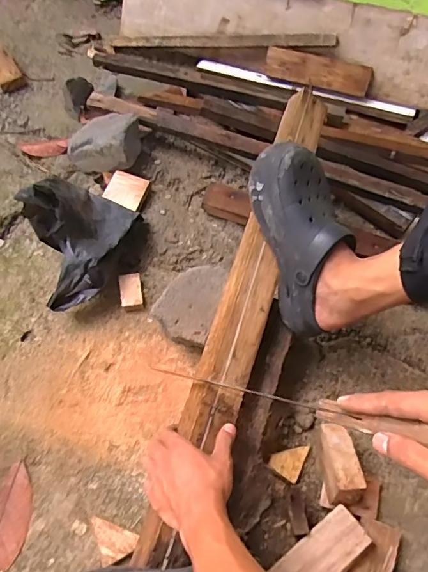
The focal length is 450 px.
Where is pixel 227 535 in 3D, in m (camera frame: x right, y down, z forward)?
(0.012, 0.214, 0.391)

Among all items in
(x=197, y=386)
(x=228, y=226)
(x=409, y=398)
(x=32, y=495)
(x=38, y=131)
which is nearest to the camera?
(x=409, y=398)

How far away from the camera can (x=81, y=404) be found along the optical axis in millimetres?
722

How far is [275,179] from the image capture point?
0.584m

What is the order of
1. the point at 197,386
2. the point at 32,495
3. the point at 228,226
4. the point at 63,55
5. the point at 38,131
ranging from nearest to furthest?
the point at 197,386
the point at 32,495
the point at 228,226
the point at 38,131
the point at 63,55

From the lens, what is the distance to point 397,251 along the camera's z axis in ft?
1.760

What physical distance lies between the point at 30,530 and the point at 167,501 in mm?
271

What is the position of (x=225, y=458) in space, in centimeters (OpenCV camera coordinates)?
(1.3, 19.8, 52.3)

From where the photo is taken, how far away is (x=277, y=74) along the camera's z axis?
1.023 m

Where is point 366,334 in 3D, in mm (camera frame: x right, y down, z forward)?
(275, 87, 818)

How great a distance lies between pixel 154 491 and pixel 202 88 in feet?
2.573

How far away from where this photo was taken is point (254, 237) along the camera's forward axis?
2.105ft

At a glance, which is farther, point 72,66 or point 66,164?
point 72,66

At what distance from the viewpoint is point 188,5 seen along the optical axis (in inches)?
40.34

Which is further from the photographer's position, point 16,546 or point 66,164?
point 66,164

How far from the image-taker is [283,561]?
0.618m

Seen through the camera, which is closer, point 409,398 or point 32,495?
point 409,398

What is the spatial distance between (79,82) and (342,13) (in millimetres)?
575

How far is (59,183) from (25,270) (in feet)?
0.623

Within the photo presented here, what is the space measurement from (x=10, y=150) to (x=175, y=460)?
0.781m

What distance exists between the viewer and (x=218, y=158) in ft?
3.163

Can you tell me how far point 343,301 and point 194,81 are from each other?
24.13 inches

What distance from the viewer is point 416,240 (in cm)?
52.9
